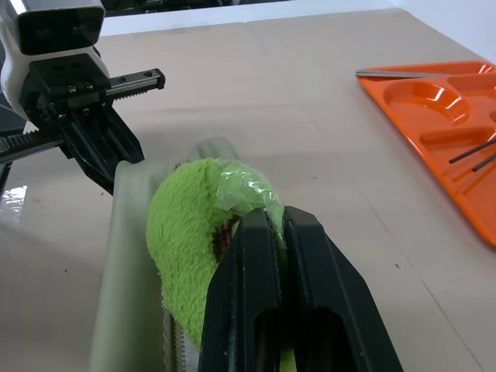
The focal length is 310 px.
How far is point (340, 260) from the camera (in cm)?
6.8
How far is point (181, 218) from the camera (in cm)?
10.2
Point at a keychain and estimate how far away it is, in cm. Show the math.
Location: (186, 233)
Opposite edges: (162, 287), (260, 172)
Span in pixels = √((260 − 162)² + (287 − 172)²) = 151 px
Actual span ≈ 5.1 cm
Distance from the camera = focal length × actual span / span in pixels = 310 × 5.1 / 151 = 10.5 cm
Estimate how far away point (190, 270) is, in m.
0.09
